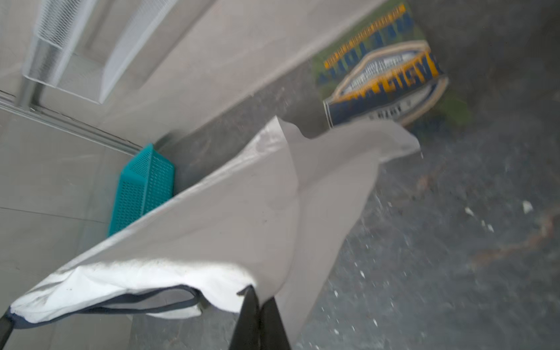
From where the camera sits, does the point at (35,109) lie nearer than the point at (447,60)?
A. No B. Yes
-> A
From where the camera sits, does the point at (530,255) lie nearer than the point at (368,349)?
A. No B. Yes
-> B
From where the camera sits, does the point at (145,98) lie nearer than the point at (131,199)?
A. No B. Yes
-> B
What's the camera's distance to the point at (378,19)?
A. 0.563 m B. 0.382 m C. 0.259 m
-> B
